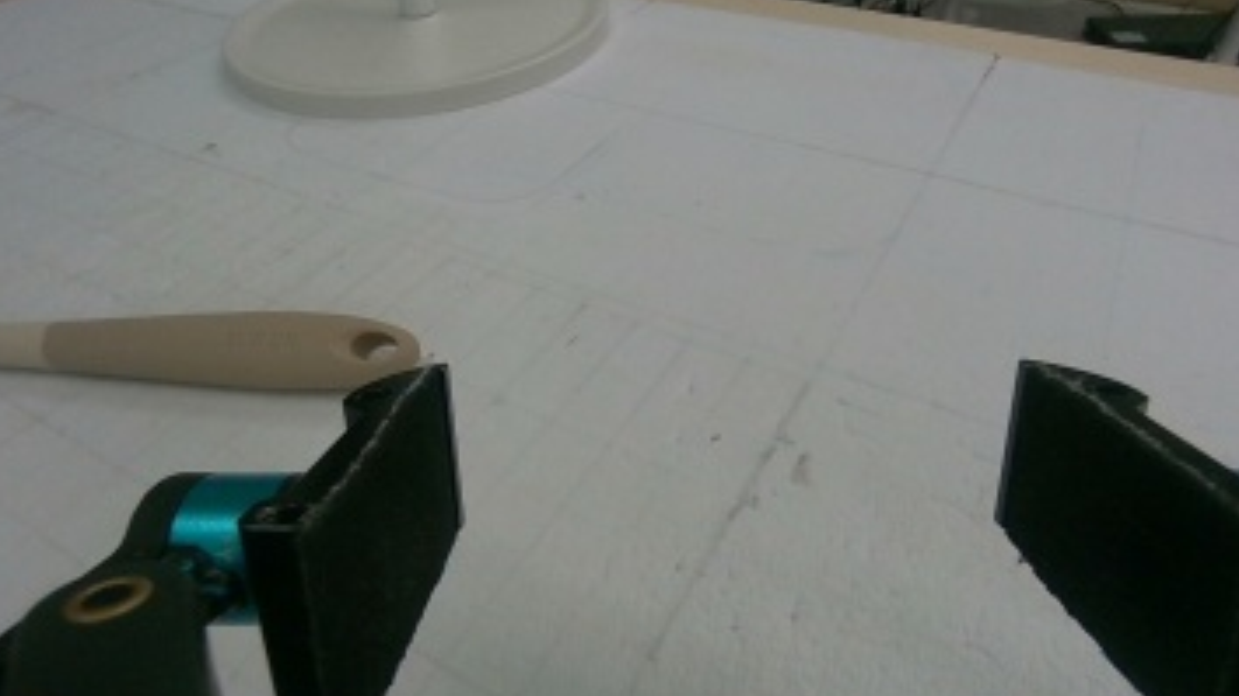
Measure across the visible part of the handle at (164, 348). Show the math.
Physical span ≈ 1.9 cm
Edge pixels: (164, 316), (164, 379)
Span in pixels = 379 − 316 = 63 px
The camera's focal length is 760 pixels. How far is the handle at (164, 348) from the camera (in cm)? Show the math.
Distance from the camera = focal length × physical span ÷ span in pixels = 760 × 1.9 ÷ 63 = 22.9 cm
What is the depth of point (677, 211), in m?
0.291
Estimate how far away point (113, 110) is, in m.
0.376
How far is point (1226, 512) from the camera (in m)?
0.066
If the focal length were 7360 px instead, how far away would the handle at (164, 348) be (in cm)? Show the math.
Distance from the camera = focal length × physical span ÷ span in pixels = 7360 × 1.9 ÷ 63 = 222.0 cm
